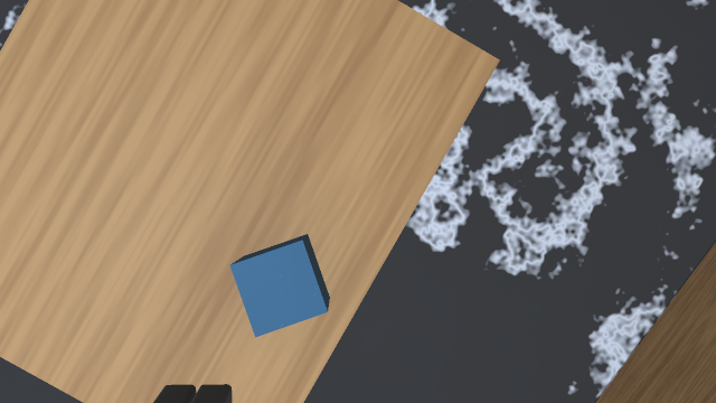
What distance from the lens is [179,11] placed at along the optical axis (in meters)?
0.31

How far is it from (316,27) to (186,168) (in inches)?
4.15

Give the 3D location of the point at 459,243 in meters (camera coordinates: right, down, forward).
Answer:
(0.056, 0.023, 0.321)

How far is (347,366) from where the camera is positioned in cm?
32.2

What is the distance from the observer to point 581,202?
1.056ft

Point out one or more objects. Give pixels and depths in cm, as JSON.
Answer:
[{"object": "block", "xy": [281, 286], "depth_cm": 28.2}]

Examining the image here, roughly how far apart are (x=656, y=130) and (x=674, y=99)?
0.02 m

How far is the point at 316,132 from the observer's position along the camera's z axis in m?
0.32

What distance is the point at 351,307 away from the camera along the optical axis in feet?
1.05

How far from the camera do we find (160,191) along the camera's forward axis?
317 mm

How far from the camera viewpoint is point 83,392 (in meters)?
0.32

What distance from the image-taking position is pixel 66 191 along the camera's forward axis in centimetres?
31.6

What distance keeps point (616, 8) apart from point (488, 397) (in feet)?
0.75

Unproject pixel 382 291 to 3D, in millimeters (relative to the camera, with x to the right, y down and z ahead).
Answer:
(13, 50, 321)

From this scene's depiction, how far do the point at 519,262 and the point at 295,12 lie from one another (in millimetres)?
186
